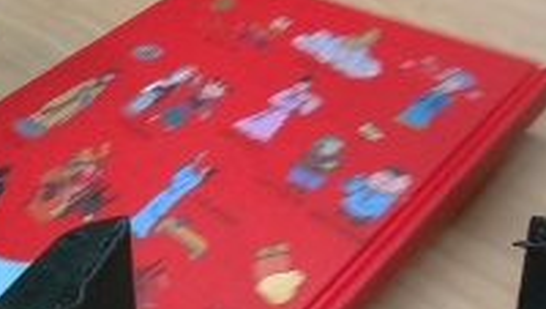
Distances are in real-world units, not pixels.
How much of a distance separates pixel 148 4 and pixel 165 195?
0.583 feet

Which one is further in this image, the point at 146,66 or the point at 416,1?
the point at 416,1

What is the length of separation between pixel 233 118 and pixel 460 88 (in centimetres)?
7.8

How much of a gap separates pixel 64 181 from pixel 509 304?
0.148 m

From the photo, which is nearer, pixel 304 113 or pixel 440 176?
pixel 440 176

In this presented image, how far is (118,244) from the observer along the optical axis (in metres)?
0.087

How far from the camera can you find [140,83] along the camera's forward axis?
0.238 metres

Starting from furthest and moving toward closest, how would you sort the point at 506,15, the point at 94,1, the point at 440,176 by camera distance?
the point at 94,1 > the point at 506,15 > the point at 440,176

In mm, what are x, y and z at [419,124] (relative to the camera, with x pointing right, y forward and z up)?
(47, 194, 9)

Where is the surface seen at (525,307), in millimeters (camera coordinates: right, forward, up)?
(40, 92, -24)

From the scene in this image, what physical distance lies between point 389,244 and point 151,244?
69 millimetres

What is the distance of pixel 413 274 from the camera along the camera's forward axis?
0.185m

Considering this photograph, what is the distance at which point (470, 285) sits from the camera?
179mm

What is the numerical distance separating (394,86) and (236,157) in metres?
0.061

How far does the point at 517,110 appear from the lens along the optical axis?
192 millimetres

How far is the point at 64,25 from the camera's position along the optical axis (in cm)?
33.1

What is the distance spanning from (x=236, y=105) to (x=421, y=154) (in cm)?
7.0

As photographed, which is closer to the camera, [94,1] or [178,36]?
[178,36]

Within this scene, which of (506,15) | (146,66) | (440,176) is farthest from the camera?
(506,15)

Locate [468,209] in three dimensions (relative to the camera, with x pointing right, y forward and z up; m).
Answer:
(0.067, 0.202, -0.019)

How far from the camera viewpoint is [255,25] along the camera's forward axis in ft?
0.837

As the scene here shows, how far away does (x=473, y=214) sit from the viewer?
0.200m

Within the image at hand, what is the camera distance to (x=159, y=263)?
0.552 ft
